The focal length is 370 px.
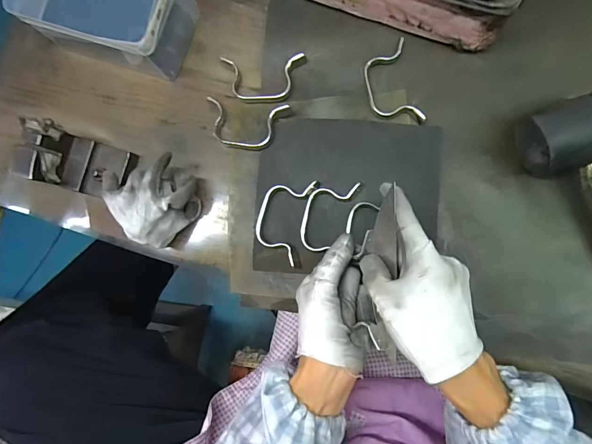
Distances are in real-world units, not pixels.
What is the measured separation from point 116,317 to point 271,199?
0.26 metres

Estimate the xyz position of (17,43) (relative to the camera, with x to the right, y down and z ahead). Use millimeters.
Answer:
(-368, -237, 513)

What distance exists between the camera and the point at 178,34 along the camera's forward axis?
45.6 cm

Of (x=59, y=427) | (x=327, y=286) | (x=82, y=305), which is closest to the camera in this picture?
(x=327, y=286)

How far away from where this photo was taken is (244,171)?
0.45m

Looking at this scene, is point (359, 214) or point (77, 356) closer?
point (359, 214)

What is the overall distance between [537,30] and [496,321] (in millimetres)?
344

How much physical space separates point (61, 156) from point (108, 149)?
48mm

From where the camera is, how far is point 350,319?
12.61 inches

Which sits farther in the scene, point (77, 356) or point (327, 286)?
point (77, 356)

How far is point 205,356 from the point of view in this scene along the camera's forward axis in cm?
117.1

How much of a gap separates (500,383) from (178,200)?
34.0 centimetres

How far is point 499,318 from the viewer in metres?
0.39

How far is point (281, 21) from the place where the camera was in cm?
45.3

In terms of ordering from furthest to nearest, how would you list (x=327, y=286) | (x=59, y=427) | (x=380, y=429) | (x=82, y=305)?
(x=82, y=305)
(x=59, y=427)
(x=380, y=429)
(x=327, y=286)

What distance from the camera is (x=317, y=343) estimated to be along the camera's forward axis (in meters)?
0.31

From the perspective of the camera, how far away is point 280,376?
1.057 feet

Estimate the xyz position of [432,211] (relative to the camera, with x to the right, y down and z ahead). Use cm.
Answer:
(15.3, -1.2, 40.9)

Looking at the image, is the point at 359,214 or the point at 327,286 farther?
the point at 359,214

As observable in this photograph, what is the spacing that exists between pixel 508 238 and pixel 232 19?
16.72 inches

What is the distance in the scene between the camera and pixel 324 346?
1.017ft

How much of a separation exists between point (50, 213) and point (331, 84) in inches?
15.14

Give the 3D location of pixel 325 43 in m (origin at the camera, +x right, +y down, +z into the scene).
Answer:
(0.036, -0.218, 0.452)
